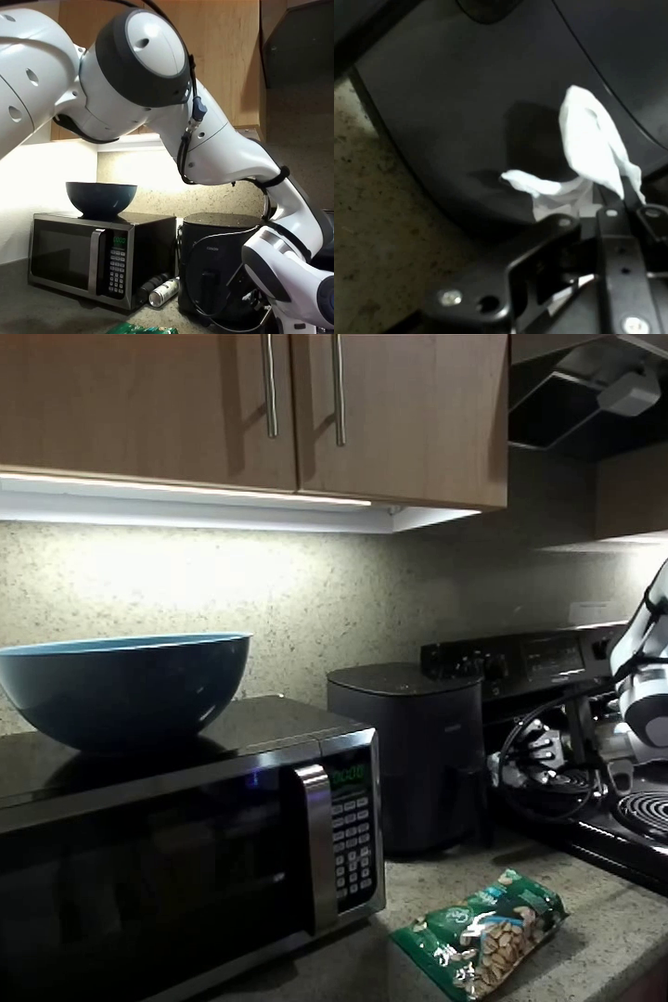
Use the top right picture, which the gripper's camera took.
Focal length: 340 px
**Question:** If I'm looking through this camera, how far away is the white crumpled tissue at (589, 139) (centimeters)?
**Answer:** 14.7 cm

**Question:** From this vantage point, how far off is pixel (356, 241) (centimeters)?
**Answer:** 20.7 cm

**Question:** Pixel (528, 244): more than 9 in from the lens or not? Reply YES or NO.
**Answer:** NO

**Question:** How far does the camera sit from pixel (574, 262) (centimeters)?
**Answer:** 12.1 cm

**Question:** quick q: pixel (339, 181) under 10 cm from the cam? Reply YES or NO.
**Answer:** NO

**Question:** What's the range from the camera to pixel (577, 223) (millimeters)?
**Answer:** 120 mm

